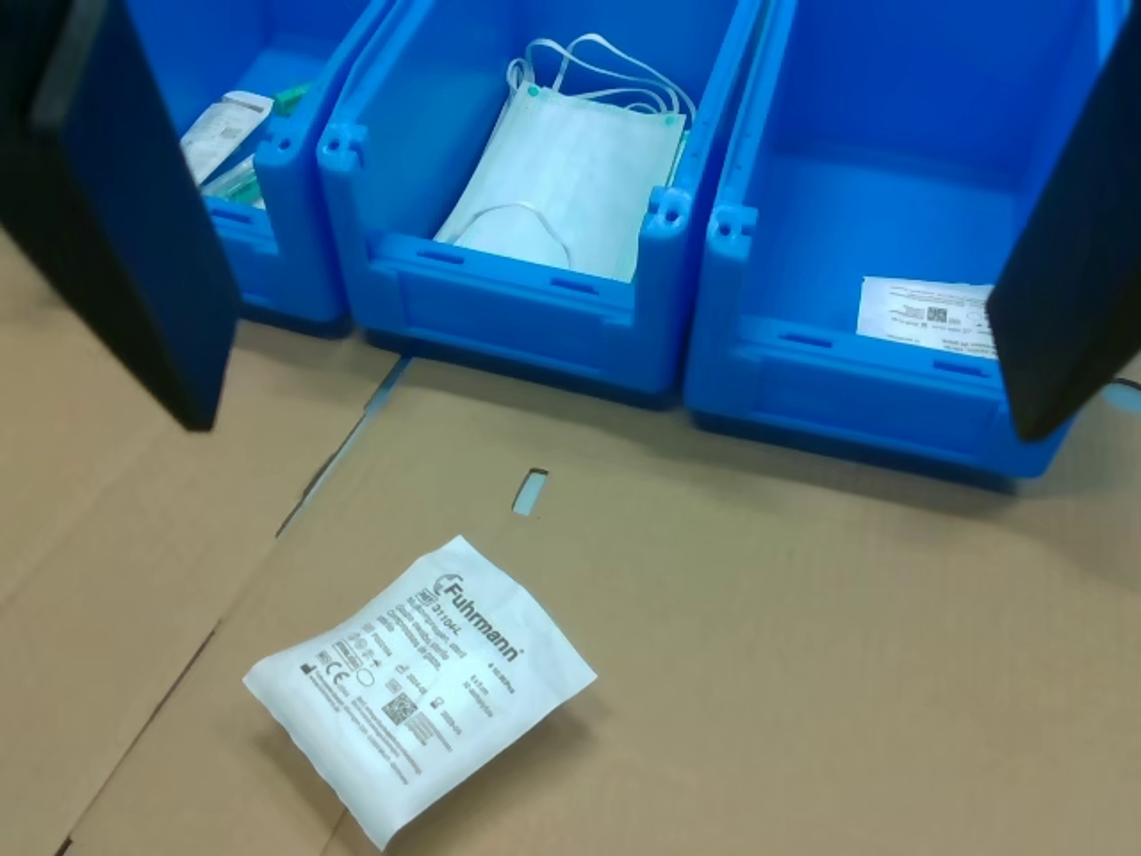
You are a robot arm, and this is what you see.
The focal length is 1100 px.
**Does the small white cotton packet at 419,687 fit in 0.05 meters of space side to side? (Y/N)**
N

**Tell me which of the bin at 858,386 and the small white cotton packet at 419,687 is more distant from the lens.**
The bin

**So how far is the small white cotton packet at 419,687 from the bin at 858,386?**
~20.8 centimeters

